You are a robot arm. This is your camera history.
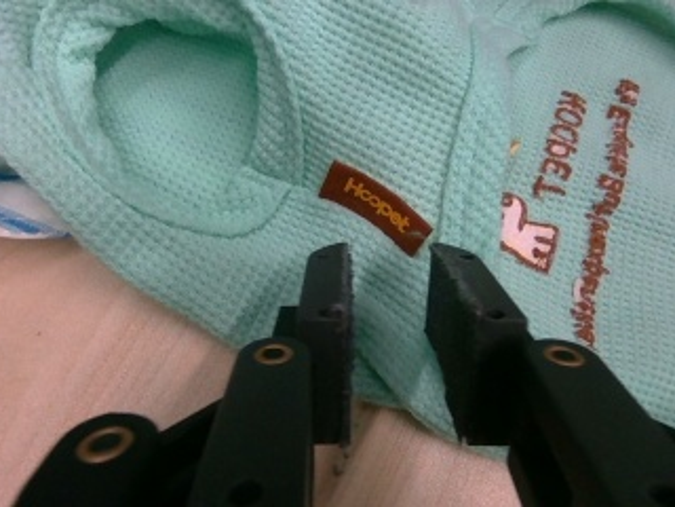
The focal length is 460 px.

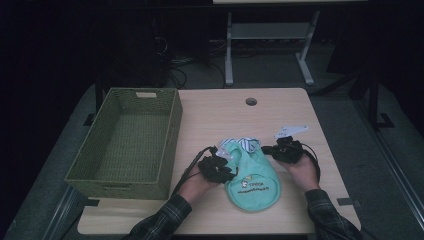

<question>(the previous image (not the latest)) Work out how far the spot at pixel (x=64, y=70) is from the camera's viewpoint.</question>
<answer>Approx. 4.0 in</answer>
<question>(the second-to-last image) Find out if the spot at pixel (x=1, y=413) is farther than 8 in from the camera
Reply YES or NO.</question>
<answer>NO</answer>
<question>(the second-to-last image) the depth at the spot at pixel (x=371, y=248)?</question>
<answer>Approx. 4.2 in</answer>
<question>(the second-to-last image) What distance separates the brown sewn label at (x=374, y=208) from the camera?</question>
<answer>Approx. 4.2 in</answer>
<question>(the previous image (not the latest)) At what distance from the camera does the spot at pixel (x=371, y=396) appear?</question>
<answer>Approx. 4.1 in</answer>
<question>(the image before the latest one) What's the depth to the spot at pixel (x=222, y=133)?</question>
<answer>Approx. 4.6 in</answer>
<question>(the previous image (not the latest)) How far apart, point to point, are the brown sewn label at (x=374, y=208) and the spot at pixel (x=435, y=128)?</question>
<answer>Approx. 0.9 in</answer>
